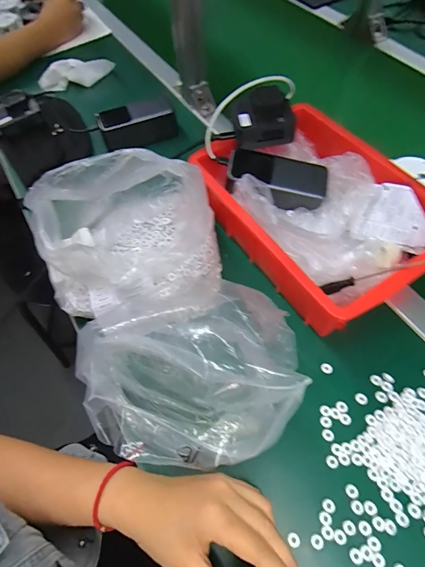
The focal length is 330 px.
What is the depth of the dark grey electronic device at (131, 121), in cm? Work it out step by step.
Endpoints: (101, 135), (174, 114)
True size ≈ 13.1 cm
Size in the image = √((174 − 101)² + (135 − 114)²) = 76 px
Distance from the camera = focal length × true size ÷ size in the image = 330 × 13.1 ÷ 76 = 56.9 cm
